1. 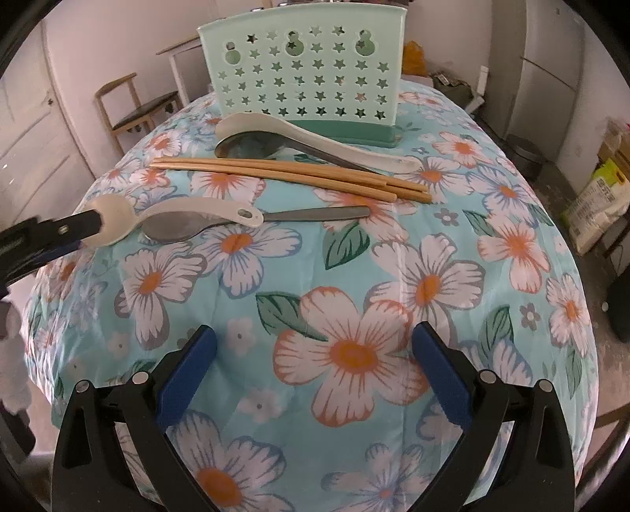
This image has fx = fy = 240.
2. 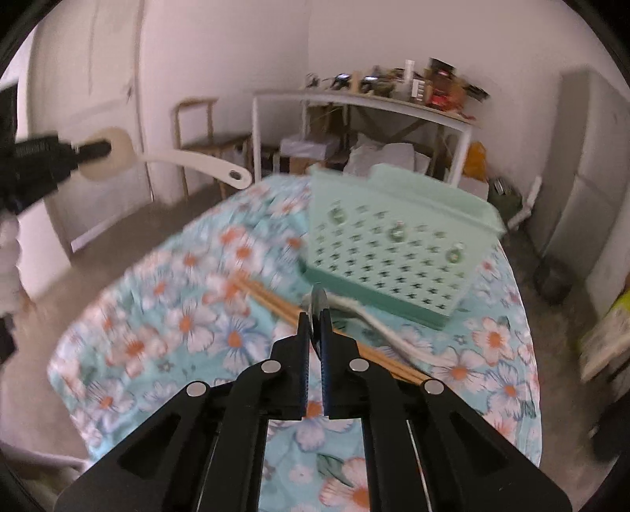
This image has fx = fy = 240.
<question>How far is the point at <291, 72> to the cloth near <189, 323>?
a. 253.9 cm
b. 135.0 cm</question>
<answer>a</answer>
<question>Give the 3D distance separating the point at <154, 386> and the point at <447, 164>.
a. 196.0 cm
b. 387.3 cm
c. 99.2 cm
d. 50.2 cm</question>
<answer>a</answer>
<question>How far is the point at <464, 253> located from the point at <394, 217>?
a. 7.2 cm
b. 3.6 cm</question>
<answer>a</answer>
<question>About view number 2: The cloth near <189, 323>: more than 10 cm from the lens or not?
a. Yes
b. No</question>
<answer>a</answer>
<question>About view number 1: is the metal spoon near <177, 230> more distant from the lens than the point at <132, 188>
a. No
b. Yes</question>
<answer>a</answer>
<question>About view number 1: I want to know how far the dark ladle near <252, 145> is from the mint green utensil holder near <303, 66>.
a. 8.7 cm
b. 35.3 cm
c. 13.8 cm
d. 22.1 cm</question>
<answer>a</answer>
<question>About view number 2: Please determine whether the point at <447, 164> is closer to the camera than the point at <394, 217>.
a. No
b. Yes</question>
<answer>a</answer>
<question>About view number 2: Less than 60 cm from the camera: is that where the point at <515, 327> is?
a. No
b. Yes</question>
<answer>b</answer>
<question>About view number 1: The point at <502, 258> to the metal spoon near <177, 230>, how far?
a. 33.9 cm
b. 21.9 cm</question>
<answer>b</answer>
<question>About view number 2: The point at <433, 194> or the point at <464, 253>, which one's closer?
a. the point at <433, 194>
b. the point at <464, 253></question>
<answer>b</answer>
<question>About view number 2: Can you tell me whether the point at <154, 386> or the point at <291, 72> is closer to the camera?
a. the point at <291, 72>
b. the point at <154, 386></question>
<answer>b</answer>
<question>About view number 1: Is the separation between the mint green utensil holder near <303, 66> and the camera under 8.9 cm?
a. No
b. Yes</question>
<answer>a</answer>
